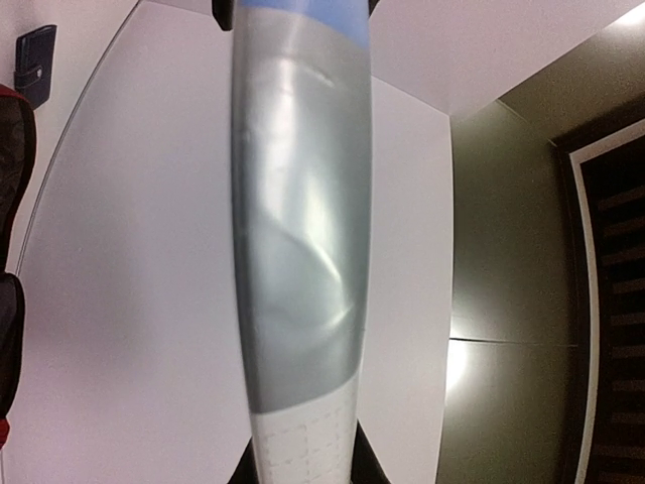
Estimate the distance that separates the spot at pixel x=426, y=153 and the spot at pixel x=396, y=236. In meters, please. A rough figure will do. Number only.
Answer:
0.28
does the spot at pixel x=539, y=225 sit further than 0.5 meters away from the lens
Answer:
Yep
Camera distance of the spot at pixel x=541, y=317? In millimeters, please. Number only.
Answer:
1038
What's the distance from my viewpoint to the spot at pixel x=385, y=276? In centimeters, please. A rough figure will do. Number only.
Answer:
73
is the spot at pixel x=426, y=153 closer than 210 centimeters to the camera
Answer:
Yep
